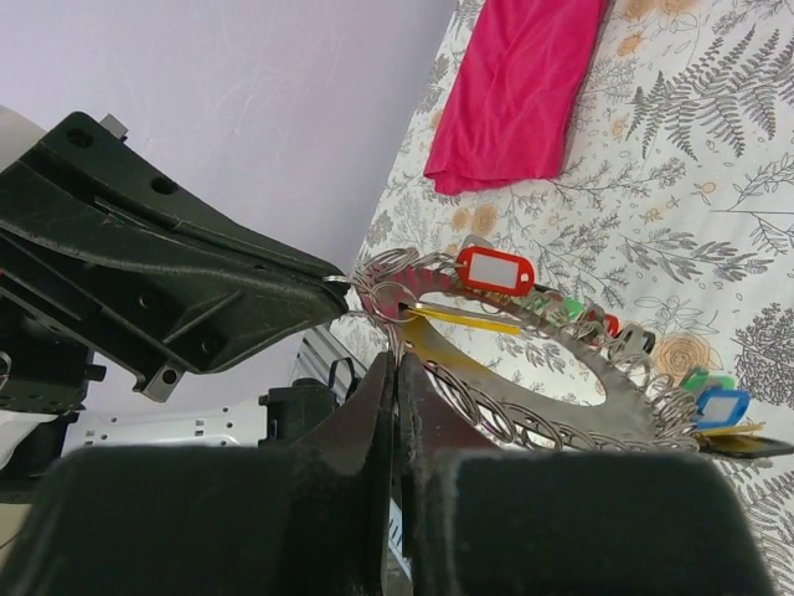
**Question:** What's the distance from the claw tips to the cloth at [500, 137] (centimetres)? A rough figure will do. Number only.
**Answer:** 43

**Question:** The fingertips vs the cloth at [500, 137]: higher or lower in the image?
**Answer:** lower

